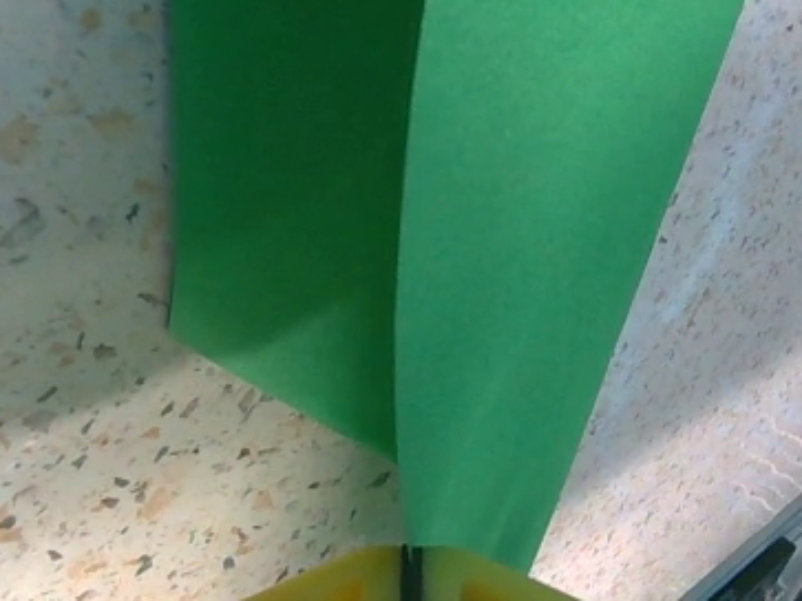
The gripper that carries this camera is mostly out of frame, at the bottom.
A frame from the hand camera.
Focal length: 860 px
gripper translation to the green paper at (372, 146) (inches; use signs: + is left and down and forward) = [0, -2, 0]
